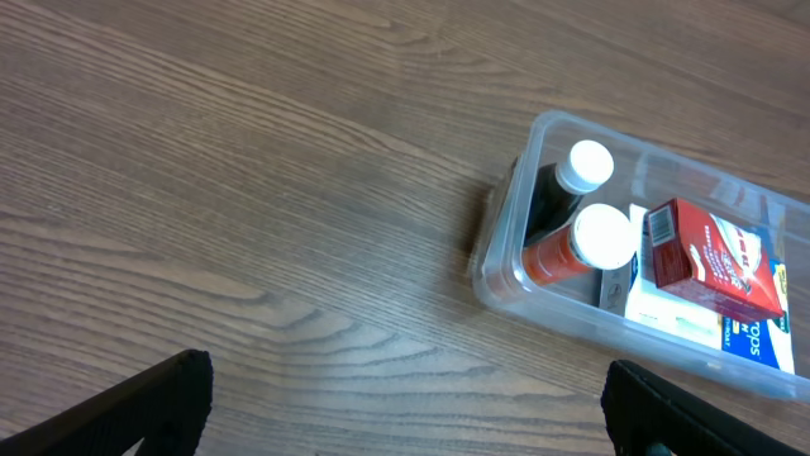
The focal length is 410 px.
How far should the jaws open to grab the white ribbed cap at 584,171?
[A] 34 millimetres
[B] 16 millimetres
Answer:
[A] 34 millimetres
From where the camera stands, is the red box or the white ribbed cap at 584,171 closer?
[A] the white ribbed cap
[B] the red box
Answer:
[A] the white ribbed cap
